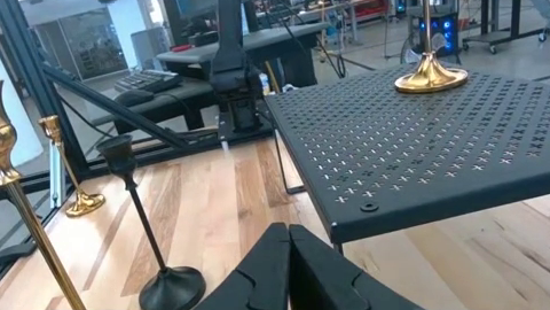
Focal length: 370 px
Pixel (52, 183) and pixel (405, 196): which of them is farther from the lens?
pixel (52, 183)
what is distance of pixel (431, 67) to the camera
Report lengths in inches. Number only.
15.0
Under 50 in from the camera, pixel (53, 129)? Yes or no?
Yes
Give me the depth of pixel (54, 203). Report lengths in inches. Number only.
25.6
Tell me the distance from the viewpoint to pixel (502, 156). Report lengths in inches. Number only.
8.8
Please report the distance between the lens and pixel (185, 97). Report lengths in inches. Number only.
41.0
